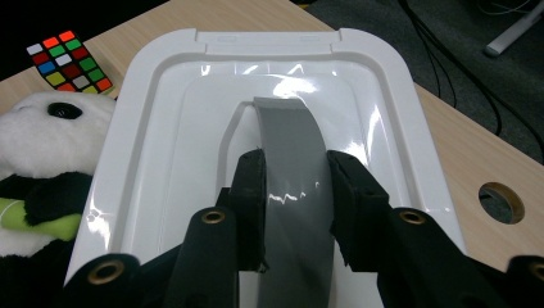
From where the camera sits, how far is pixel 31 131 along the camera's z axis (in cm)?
21.2

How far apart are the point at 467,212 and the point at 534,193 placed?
0.298 feet

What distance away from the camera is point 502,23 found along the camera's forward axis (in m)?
1.49

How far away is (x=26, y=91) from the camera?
0.36m

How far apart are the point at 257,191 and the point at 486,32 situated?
74.04 inches

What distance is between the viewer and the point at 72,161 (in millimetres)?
215

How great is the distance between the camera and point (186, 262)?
0.185ft

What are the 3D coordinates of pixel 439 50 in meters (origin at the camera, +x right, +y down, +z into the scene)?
(0.827, -0.508, 1.364)

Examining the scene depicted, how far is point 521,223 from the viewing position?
0.998 feet

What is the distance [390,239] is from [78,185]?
0.21 meters

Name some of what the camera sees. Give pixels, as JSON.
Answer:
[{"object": "white lid", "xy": [159, 148]}]

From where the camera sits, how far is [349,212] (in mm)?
81

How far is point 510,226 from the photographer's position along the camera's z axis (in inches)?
11.89

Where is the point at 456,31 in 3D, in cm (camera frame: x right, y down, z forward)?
(96.0, -63.6, 143.9)

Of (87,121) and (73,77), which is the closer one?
(87,121)

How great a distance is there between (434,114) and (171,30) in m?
0.40

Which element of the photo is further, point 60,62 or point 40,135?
point 60,62

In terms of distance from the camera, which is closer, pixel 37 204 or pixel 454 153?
pixel 37 204
